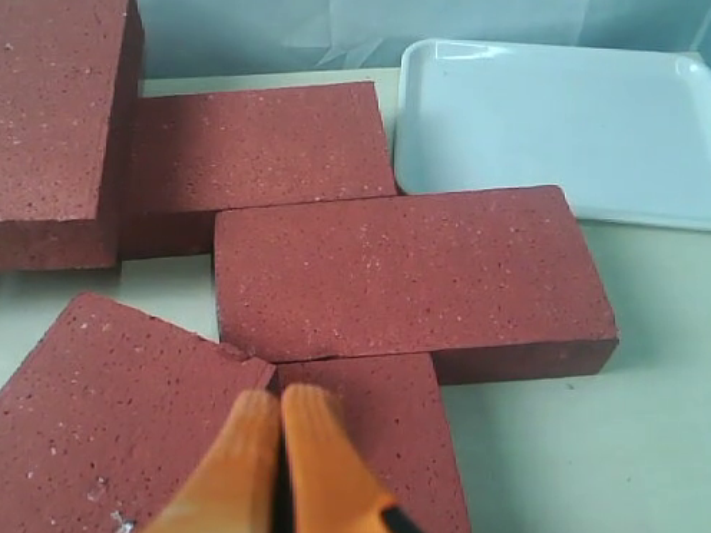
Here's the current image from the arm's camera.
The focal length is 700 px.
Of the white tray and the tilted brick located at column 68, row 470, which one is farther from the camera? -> white tray
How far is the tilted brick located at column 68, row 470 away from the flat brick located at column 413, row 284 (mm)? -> 224
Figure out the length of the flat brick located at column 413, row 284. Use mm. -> 233
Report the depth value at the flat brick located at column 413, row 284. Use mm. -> 434
